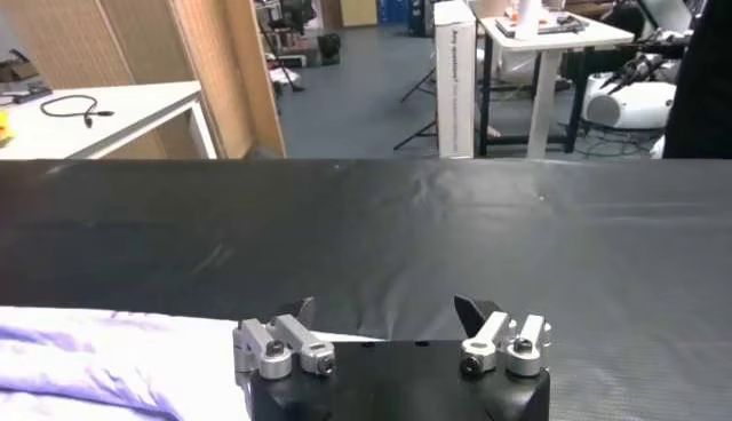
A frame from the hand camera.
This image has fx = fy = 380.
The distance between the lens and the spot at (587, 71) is 1935 mm.
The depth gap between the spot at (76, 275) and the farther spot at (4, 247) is 65 mm.
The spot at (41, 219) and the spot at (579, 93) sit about 2274 mm from each other.
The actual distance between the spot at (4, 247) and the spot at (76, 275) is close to 160 mm.
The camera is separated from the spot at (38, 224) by 532 mm.
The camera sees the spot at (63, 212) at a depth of 553 mm.
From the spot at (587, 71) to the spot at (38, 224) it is 2266 mm.
